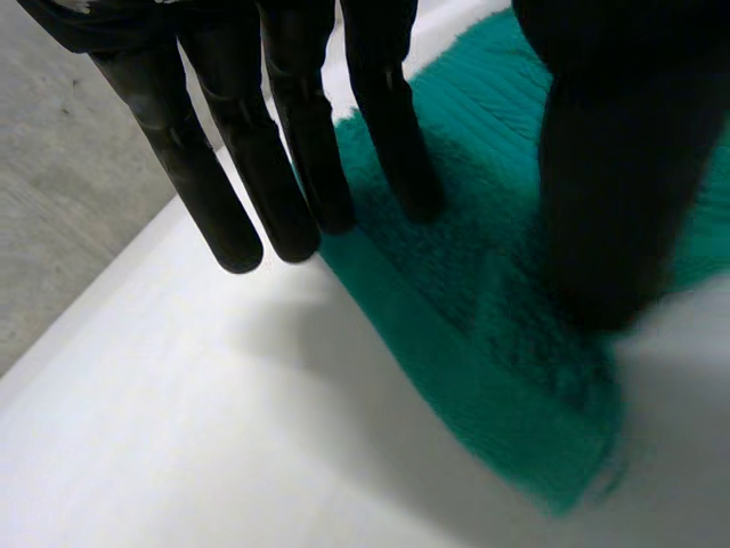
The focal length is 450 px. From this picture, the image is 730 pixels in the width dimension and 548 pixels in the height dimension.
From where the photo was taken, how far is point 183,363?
22.0 cm

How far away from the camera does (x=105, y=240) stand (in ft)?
1.82

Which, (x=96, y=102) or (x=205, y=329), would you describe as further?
(x=96, y=102)

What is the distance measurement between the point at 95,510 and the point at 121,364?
4.28 inches

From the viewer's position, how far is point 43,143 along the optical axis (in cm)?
51.1

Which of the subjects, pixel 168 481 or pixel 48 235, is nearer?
pixel 168 481

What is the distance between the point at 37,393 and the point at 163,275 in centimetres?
13.5

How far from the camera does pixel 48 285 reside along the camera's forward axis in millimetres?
518

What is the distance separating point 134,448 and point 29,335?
42.4 centimetres

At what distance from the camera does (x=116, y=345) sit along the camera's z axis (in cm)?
30.2

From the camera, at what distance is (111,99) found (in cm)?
55.4

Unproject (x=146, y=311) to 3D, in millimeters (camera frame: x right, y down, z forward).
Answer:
(-154, 23, 312)

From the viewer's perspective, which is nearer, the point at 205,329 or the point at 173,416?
the point at 173,416

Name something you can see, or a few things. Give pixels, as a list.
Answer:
- green towel (491, 263)

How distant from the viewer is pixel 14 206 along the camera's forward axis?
0.49m

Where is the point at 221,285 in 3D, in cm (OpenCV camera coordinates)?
(-8.4, 0.5, 25.9)

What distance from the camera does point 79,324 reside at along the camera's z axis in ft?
1.39

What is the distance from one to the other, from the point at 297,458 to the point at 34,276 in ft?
1.70
